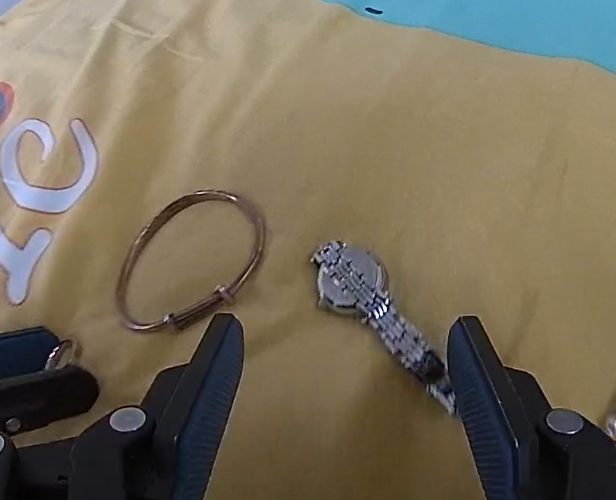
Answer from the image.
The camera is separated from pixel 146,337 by 16.8 cm.
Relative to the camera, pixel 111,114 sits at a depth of 25.0 cm.
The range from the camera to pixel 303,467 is 12.5 cm.
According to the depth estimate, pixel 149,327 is 17.0 cm from the camera.
